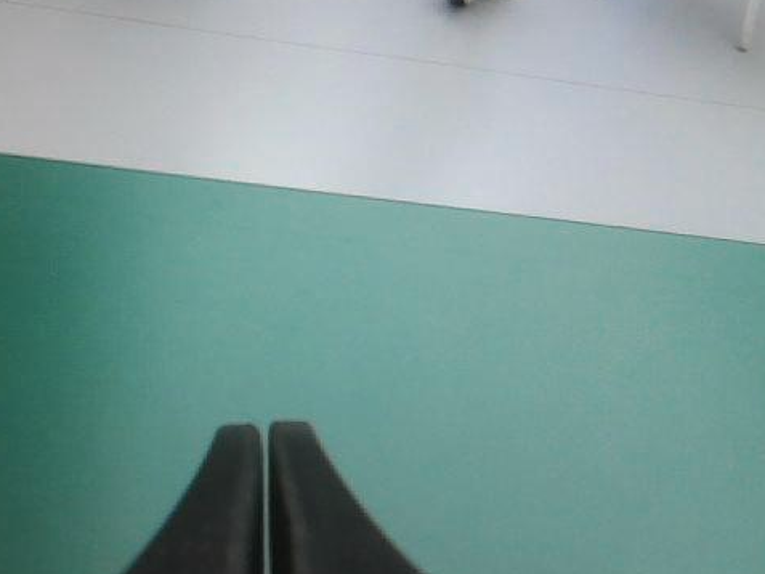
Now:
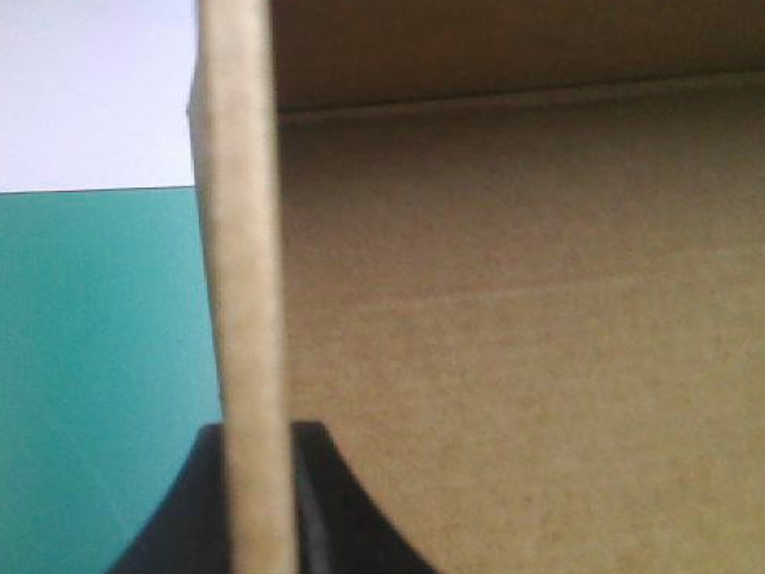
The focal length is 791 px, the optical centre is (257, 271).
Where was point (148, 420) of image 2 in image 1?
[384, 431]
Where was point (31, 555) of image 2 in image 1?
hidden
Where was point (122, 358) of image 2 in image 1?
[348, 363]
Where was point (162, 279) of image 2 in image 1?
[375, 290]
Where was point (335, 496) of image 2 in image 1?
on the gripper
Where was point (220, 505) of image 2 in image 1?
on the gripper
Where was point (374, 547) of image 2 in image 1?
on the gripper
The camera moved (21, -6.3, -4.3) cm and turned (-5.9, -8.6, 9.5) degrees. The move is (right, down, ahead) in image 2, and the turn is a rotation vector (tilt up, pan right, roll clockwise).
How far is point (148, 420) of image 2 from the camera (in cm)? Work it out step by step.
Same point in image 1: (384, 431)
Lens distortion: small
With the camera's turn undone = (384, 431) rotated by (5.9, 8.6, -9.5) degrees = (525, 319)
Shift in x = 525 - 148 = 377 px
Pixels from centre = 525 - 257 = 268 px
Depth = (focal length * move right - pixels from centre * move ahead) / shift = (791 * 21 - 268 * (-4.3)) / 377 = (16611 - (-1152.4)) / 377 = 17763.4 / 377 = 47.1 cm
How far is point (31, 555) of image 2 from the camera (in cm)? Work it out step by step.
Same point in image 1: hidden, so can't triangulate
Estimated depth ≈ 42.6 cm
